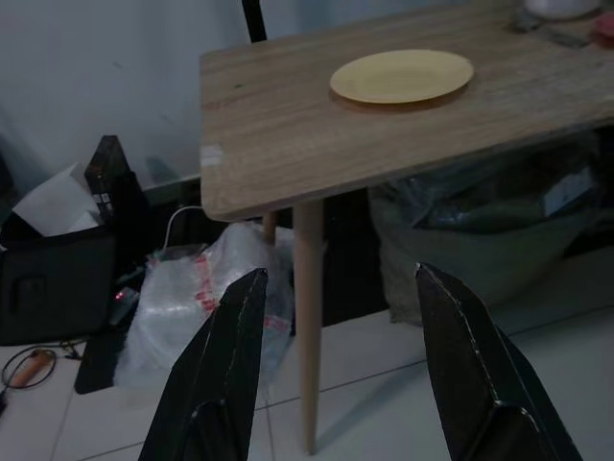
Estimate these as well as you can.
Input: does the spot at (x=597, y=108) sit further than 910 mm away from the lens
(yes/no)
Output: no
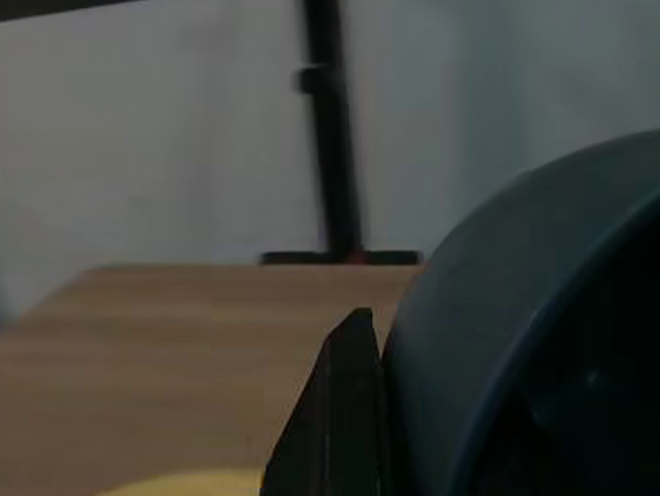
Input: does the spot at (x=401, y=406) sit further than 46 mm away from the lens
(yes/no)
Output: yes
